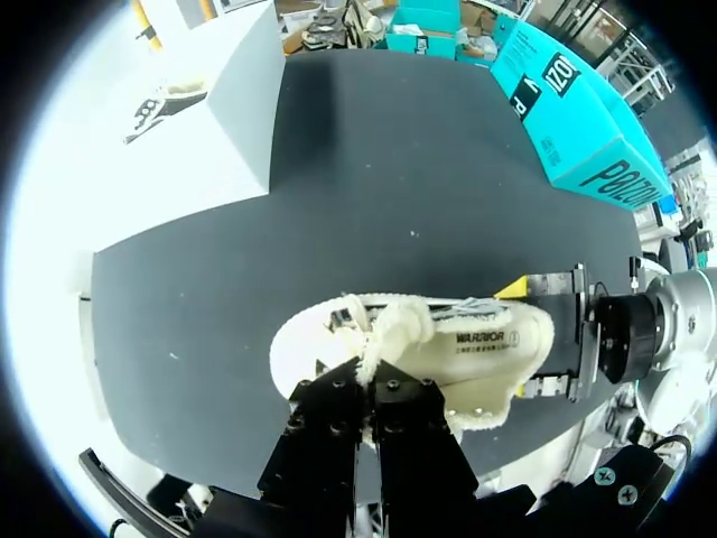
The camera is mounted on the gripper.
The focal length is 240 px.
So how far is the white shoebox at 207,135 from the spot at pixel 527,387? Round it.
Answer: 13 inches.
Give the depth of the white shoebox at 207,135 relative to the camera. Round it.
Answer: 4 inches.
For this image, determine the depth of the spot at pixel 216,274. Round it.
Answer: 9 inches.
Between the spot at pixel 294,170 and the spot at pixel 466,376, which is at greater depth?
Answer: The spot at pixel 294,170.
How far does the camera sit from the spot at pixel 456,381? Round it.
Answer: 7 inches.
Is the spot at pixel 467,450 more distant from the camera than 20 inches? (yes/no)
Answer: No.
